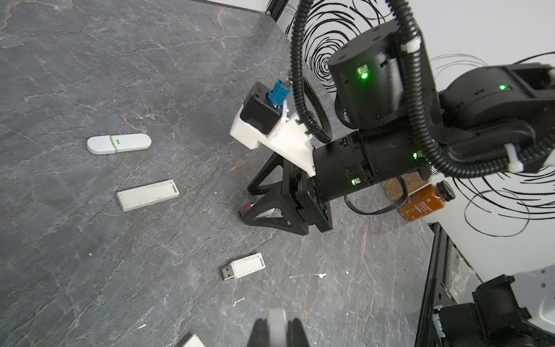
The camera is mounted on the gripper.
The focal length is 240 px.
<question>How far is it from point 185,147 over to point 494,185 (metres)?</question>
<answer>roughly 0.687 m</answer>
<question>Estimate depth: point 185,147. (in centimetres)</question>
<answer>Roughly 31.2 cm.</answer>
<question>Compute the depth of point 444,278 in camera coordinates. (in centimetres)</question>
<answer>Estimated at 52.4 cm.</answer>
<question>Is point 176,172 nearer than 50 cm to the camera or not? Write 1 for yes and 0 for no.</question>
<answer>1</answer>
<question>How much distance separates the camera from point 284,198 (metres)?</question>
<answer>Close to 0.243 m.</answer>
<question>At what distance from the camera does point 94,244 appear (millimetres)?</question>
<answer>205 mm or so.</answer>
